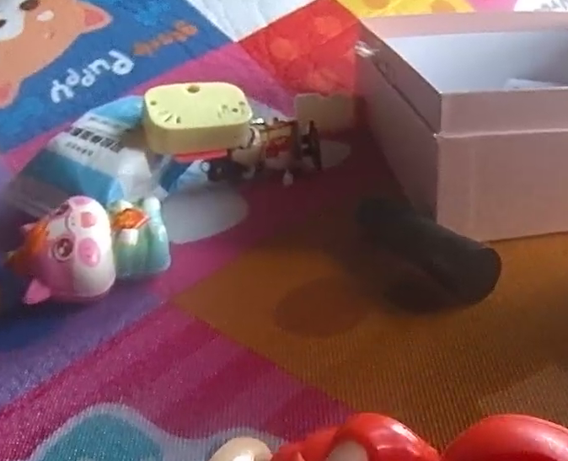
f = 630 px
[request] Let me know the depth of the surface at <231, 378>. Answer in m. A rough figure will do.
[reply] 0.21 m
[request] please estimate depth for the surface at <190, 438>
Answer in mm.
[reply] 188 mm
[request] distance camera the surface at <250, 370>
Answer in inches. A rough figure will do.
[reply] 8 in
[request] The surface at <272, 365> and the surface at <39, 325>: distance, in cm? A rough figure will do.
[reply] 11 cm
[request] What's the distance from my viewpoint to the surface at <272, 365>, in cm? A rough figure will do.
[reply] 21 cm
